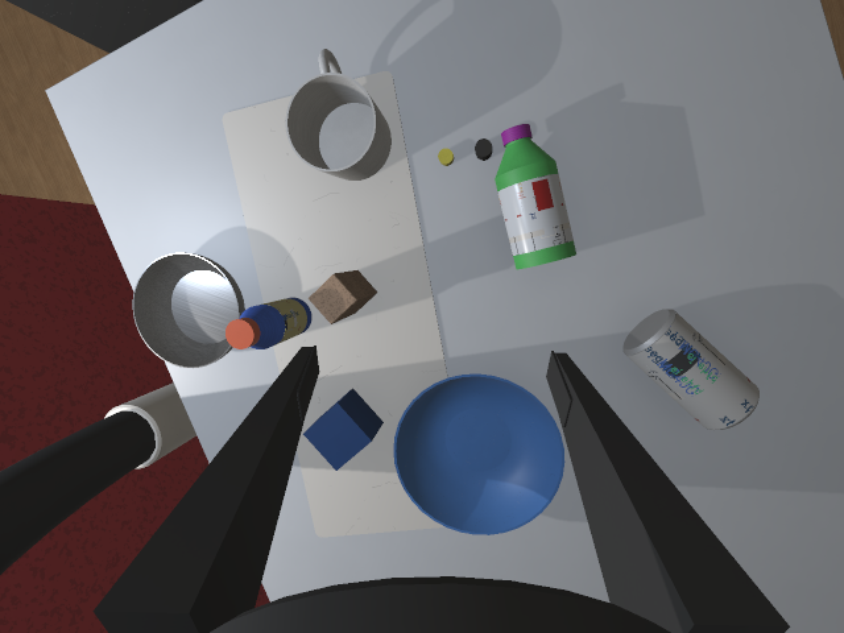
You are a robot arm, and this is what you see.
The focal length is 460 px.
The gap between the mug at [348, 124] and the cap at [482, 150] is 9.5 cm.
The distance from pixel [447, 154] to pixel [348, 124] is 12.1 cm.
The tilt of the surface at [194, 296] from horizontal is 0°.
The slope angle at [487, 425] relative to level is 0°.
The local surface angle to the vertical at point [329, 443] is 90°.
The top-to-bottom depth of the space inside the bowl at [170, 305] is 3.9 cm.
